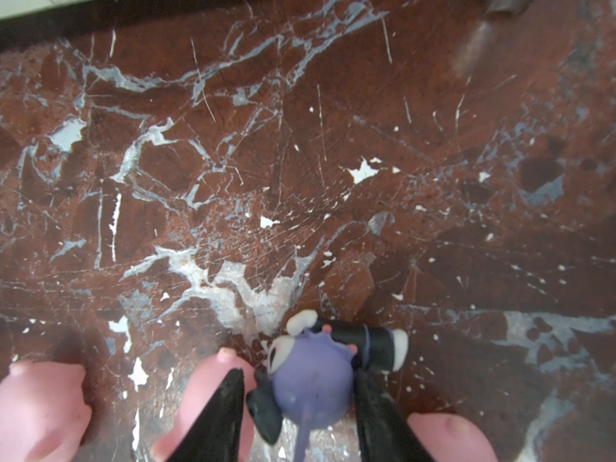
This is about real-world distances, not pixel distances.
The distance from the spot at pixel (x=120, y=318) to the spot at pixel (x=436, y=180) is 16 cm.
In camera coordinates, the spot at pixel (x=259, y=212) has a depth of 12 cm.
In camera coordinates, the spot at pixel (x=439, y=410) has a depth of 11 cm.
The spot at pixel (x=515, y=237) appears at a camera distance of 12 cm.
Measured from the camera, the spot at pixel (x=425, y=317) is 12 cm away.
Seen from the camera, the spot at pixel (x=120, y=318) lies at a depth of 13 cm.
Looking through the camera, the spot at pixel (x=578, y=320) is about 11 cm away.
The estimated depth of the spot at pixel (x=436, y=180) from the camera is 12 cm.
